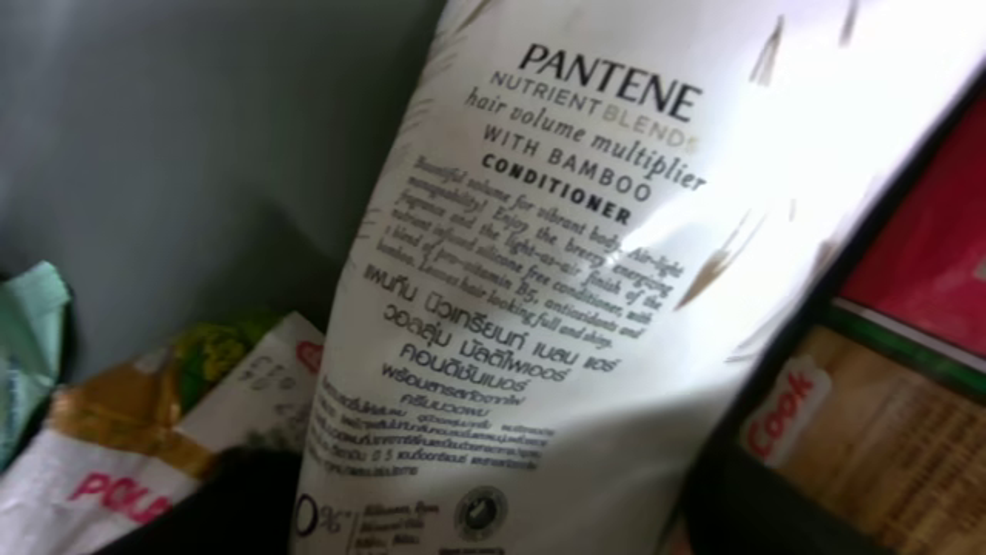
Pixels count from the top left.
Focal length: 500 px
Operator: Across and up/down, how far is the white Pantene conditioner tube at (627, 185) from where the TCP is pointing in cm? Answer in JSON. Count left and down as positive.
Robot: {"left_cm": -1.7, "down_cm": -5.6}
Operator: To get the pale green packet straight ahead of the gripper, up or down in its camera view? Answer in JSON.
Robot: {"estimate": "up"}
Operator: Tell me whether the pale green packet sits left of the fingers. Answer in JSON.
Robot: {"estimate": true}
Operator: Report the distance the pale green packet lies ahead of the fingertips along the gripper's heading. [cm] Answer in JSON.
Robot: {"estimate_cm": 1.8}
